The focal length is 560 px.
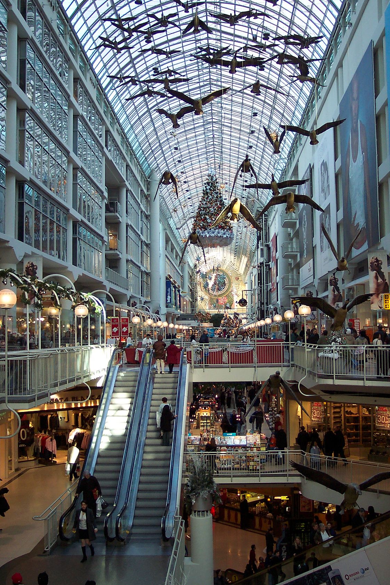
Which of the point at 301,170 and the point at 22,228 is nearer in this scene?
the point at 22,228

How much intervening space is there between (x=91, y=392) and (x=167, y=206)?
184 ft

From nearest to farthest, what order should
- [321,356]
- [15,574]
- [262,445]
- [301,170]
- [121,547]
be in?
1. [15,574]
2. [121,547]
3. [321,356]
4. [262,445]
5. [301,170]

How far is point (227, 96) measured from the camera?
54.4 meters

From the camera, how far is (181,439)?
623 inches

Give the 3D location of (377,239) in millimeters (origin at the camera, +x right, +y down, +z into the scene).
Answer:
(6980, -2017, 21509)

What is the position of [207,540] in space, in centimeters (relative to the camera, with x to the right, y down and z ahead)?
(28, 558, 1264)

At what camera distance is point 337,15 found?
95.0ft

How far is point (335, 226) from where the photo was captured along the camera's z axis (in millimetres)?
30257

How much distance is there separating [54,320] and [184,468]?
21.5 feet

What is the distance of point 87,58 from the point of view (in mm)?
33854

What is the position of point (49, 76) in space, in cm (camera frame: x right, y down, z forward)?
(-666, -988, 2599)

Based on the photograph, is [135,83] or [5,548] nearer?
[5,548]

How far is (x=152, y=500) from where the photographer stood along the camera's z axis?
47.0 ft

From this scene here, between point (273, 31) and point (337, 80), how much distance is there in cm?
1163

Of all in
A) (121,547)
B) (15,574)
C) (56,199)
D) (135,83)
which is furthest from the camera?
(135,83)

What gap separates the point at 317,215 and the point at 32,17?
67.1ft

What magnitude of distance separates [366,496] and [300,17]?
29.2 meters

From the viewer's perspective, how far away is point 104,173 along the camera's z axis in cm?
4162

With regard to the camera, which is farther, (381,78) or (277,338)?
(277,338)

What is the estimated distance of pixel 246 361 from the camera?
72.4ft

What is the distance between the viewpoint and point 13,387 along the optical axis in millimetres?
11926

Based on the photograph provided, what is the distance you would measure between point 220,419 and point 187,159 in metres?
46.4
